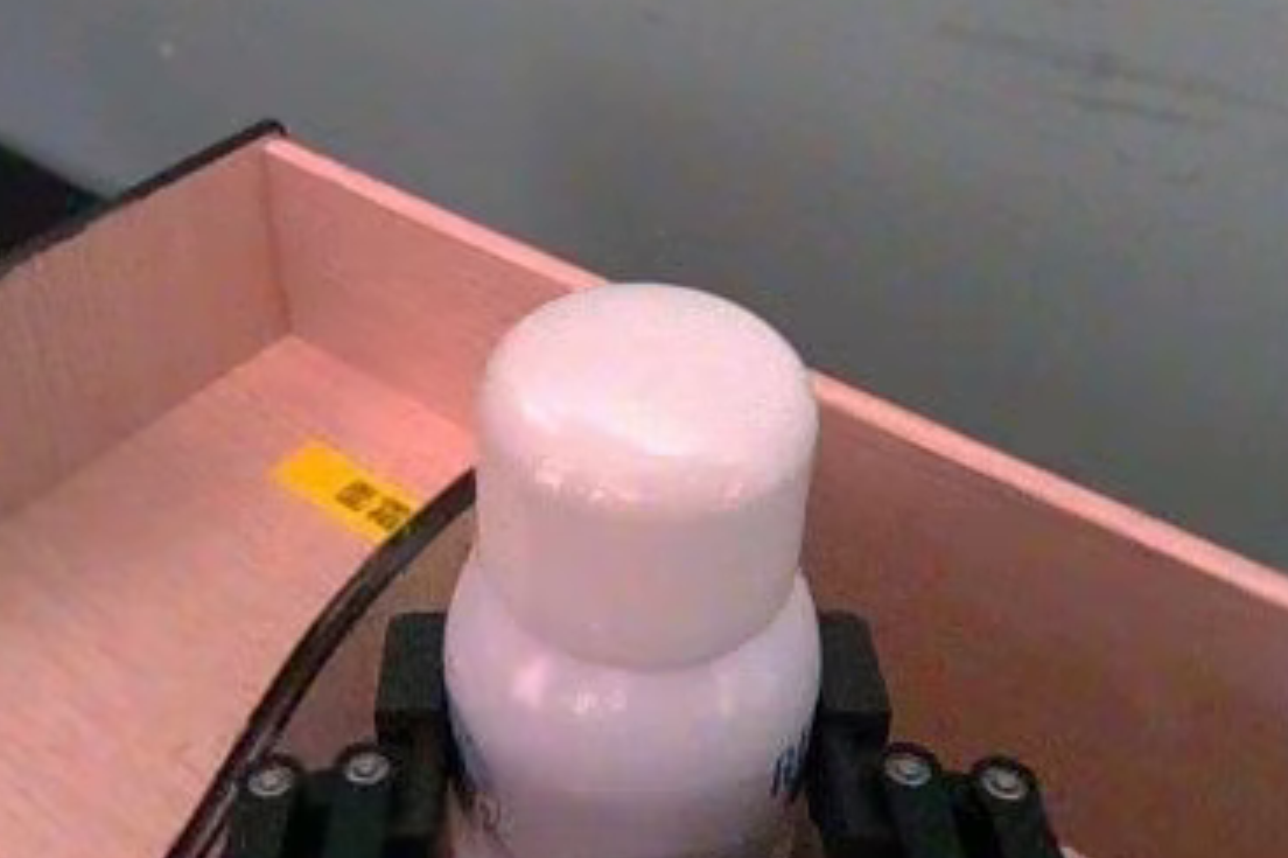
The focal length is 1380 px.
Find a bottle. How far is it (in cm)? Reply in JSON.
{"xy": [628, 618], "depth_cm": 13.0}
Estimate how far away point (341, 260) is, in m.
0.311
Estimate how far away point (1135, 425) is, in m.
0.311
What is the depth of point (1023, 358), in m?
0.321
